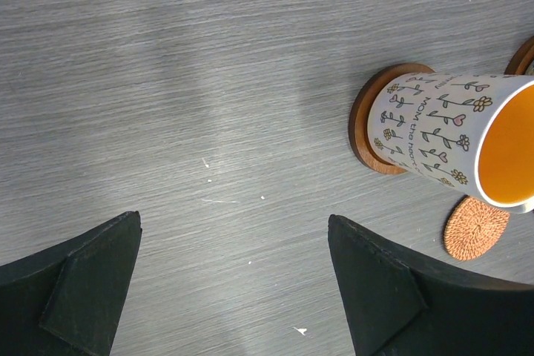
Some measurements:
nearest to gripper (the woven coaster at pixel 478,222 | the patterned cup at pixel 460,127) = patterned cup
